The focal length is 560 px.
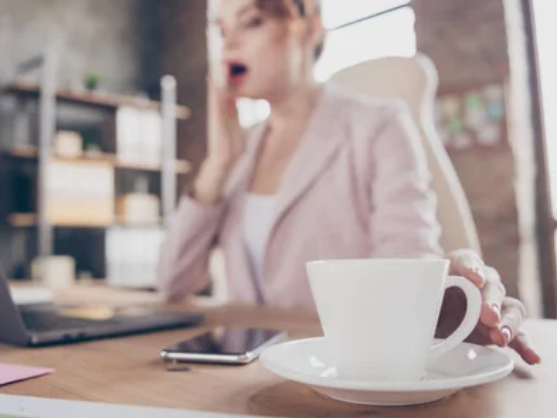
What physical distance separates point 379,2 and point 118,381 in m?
3.37

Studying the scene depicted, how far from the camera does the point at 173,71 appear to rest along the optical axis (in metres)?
4.25

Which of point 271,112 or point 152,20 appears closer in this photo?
point 271,112

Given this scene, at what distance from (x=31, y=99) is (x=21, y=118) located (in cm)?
14

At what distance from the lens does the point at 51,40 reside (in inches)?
147

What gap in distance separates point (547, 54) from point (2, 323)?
2996mm

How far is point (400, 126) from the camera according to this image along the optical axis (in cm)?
129

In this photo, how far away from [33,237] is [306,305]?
276 centimetres

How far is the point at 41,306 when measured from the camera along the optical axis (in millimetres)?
960

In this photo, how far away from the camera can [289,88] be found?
148cm

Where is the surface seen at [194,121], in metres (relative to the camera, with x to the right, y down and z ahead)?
(-0.63, -0.66, 4.15)

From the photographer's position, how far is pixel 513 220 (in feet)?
9.04

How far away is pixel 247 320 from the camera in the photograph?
84 centimetres

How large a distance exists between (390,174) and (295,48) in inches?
17.2

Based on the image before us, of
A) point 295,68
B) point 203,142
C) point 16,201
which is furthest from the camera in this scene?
point 203,142

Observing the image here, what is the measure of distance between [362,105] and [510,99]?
1.74 m

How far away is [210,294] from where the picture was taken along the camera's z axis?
141 inches

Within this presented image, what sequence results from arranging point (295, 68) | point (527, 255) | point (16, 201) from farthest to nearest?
point (16, 201)
point (527, 255)
point (295, 68)

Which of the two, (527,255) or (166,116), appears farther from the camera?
(166,116)

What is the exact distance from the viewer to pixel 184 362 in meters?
0.53

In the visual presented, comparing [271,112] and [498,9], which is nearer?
[271,112]

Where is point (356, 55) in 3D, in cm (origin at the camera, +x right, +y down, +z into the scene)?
(49, -97, 358)

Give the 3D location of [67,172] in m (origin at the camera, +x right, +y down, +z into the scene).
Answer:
(-1.28, -0.22, 3.31)
